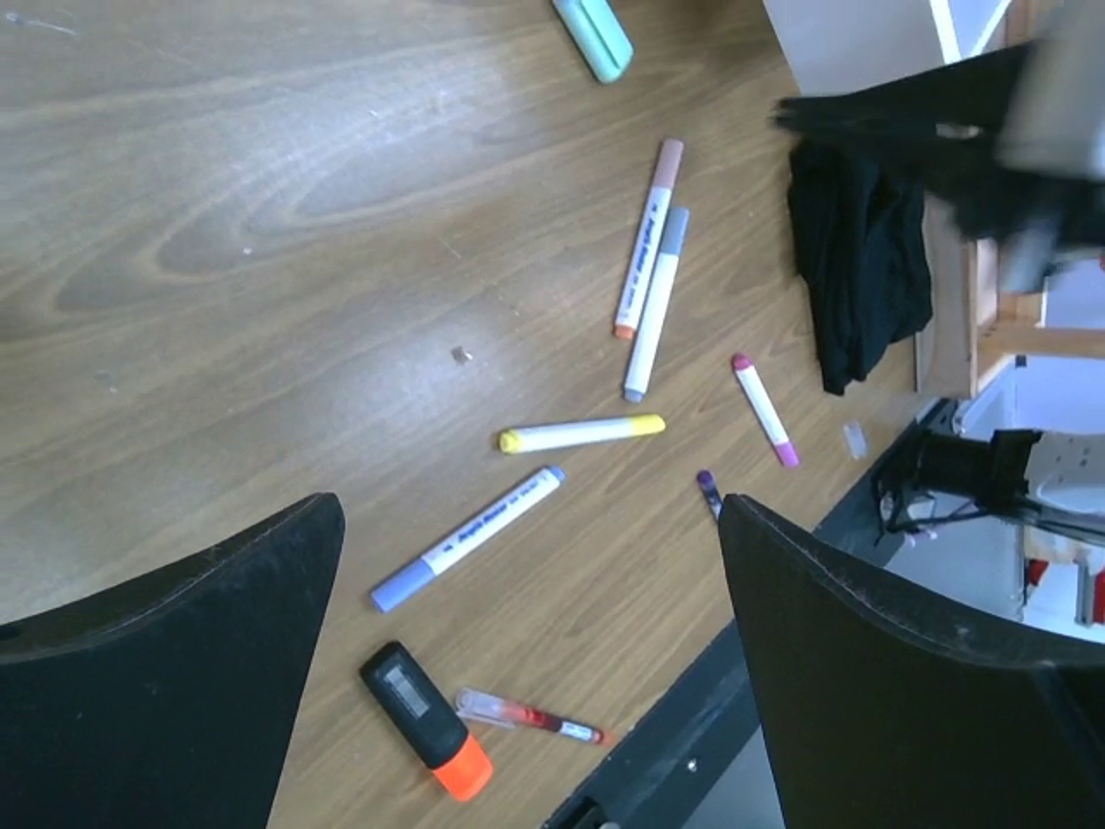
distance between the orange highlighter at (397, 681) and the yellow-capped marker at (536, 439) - 14 centimetres
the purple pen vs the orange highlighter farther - The purple pen
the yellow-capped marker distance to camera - 37 centimetres
